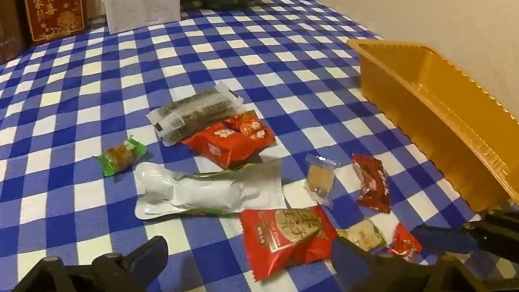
<question>If you use the red snack pack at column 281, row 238 as a reference, is the blue-and-white checked cloth at column 32, row 119 on the left or the right in the photo?</question>
<answer>Left.</answer>
<question>Relative to the photo, should the red snack pack be pushed down or up so it arrives at the blue-and-white checked cloth at column 32, row 119?</question>
<answer>Up.</answer>
<question>For the red snack pack to reach the blue-and-white checked cloth at column 32, row 119, which depth direction relative to the camera is needed: farther or closer?</question>
<answer>Farther.</answer>
<question>From this view, does the red snack pack appear narrower than 0.8 inches?</question>
<answer>No.</answer>
